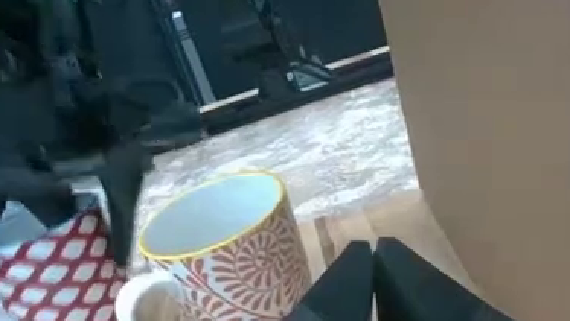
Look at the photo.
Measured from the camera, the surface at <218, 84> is 153.7 centimeters away.
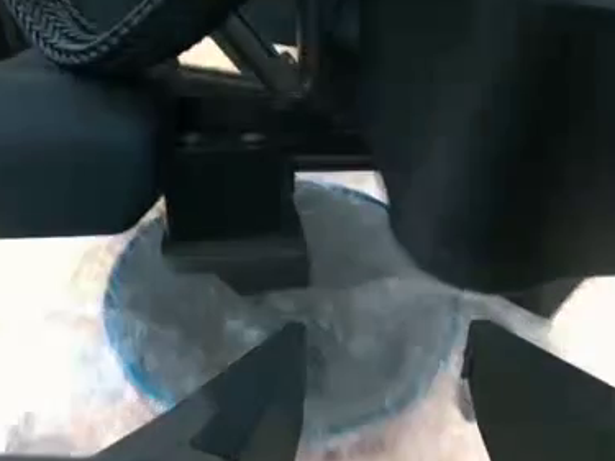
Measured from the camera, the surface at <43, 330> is 25.0 centimeters away.
